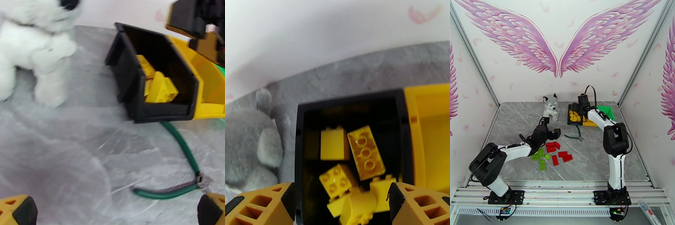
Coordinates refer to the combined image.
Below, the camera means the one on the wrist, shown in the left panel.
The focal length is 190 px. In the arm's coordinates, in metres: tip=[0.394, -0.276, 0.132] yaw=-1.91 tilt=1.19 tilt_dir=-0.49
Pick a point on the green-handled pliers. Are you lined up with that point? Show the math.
Green-handled pliers: pixel (191, 157)
Spot straight below the gripper: (79, 224)
Gap right in the picture ≈ 0.169 m
Gap up in the picture ≈ 0.106 m
Picture right, in the arm's axes = (cos(yaw), sin(yaw)) = (cos(-1.91), sin(-1.91)) = (-0.333, -0.943)
Picture up, in the arm's axes = (-sin(yaw), cos(yaw)) = (0.943, -0.333)
Move = gap right × picture right + gap up × picture up = 0.169 × (-0.333, -0.943) + 0.106 × (0.943, -0.333) = (0.044, -0.195) m
Goal = tip + move = (0.394, -0.276) + (0.044, -0.195) = (0.438, -0.471) m
Length of the move = √(0.044² + (-0.195)²) = 0.200 m
Lined up (within 0.02 m)? 0.200 ≥ 0.02, so no
